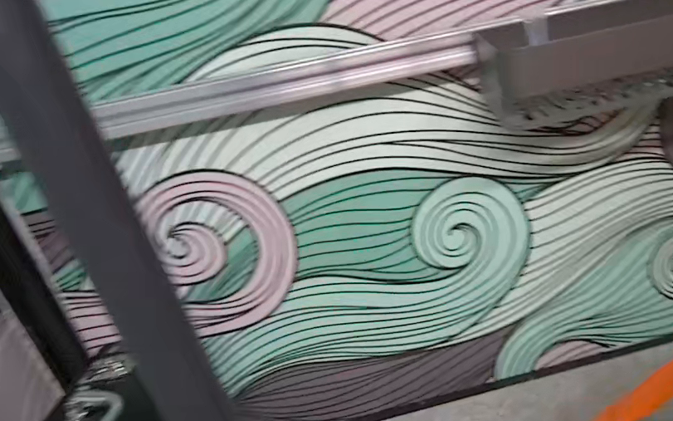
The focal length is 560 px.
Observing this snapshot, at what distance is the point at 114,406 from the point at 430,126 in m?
0.365

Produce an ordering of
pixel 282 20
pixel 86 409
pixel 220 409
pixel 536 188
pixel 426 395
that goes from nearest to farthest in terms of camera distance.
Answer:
pixel 220 409, pixel 86 409, pixel 282 20, pixel 536 188, pixel 426 395

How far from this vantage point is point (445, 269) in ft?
2.149

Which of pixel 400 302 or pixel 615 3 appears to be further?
pixel 400 302

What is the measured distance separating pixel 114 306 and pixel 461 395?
0.577 metres

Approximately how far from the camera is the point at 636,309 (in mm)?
655

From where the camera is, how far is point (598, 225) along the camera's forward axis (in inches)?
24.44

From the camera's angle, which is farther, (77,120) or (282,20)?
(282,20)

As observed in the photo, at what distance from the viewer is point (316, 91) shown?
1.838 ft

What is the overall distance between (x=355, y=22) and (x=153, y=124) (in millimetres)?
208

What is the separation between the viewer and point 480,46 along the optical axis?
49.0 cm

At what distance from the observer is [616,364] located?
2.020 ft

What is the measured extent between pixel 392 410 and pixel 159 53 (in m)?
0.454

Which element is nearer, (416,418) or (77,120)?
(77,120)

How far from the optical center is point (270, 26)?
574 millimetres

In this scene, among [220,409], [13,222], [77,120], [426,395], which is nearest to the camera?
[77,120]

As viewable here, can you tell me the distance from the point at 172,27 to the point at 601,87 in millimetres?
391

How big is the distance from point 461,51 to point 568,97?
0.147 meters

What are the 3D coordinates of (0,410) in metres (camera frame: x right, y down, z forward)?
(-0.297, 0.178, 0.614)

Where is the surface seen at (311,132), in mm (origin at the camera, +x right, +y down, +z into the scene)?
(-18, -73, 609)

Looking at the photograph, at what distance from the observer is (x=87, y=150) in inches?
7.31

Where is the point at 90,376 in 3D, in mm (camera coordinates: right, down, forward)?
(-191, 130, 524)

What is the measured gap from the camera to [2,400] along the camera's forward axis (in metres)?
0.623
